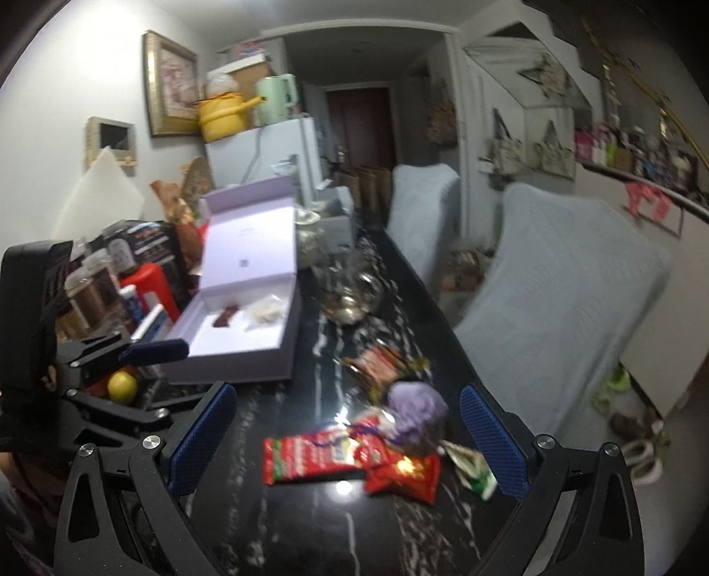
Q1. Depth reading at the brown packet at <381, 361>?
A1. 31.6 cm.

Q2. Is the long red packet at <314, 459> further back in the scene than the open lavender box at <230, 366>? (Y/N)
A2. N.

Q3. From this vantage point, how far off is the small red packet at <405, 476>?
A3. 20.9 cm.

Q4. depth of the green packet at <476, 470>
A4. 20.2 cm.

Q5. Let me know the depth of the lemon at <122, 386>.
A5. 31.8 cm.

